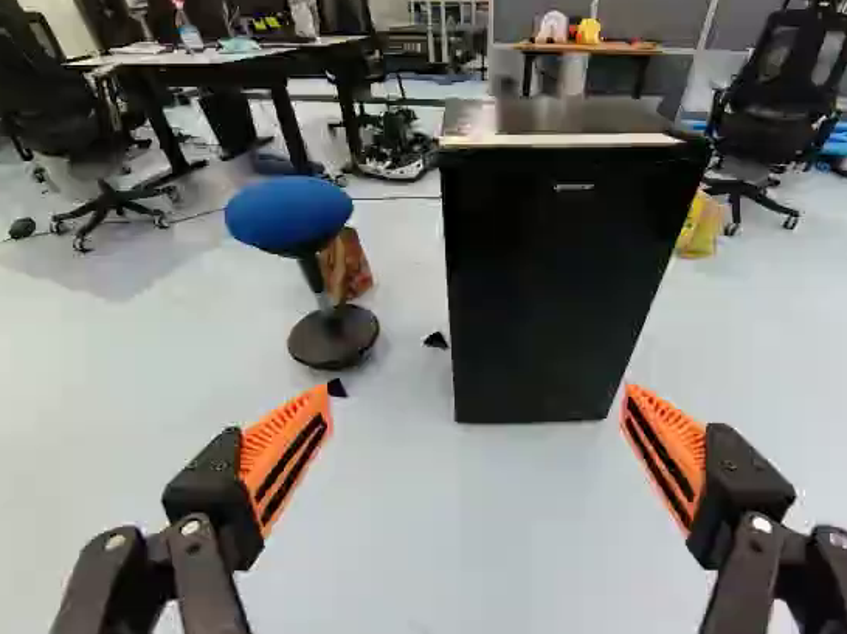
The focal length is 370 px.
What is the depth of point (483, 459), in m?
1.023
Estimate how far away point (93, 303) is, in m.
1.570
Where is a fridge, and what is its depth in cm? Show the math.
Location: (560, 275)
Endpoints: (448, 281), (663, 276)
Apparent size = sqrt((663 - 448)^2 + (281 - 276)^2) = 215 px
Physical size ≈ 45.0 cm
Distance = focal length * physical size / apparent size = 370 * 45.0 / 215 = 77.4 cm
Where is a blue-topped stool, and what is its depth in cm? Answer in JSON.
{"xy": [289, 216], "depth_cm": 92.4}
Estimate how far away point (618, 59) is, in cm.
292.9
